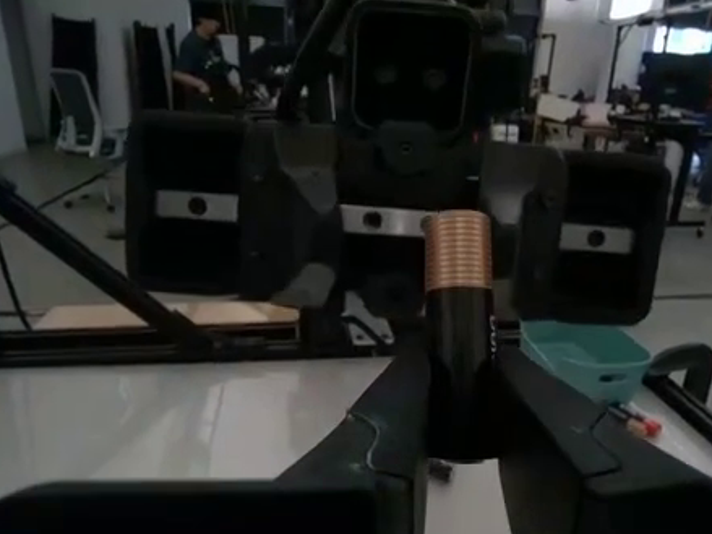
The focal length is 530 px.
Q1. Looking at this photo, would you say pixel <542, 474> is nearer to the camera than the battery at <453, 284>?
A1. Yes.

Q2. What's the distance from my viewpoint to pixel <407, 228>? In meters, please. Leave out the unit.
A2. 0.184

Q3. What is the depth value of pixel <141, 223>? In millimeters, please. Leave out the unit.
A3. 193

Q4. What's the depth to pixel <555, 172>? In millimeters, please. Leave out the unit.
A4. 167

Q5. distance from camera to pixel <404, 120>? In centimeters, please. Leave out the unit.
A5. 19.7

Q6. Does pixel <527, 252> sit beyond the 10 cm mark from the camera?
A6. Yes.

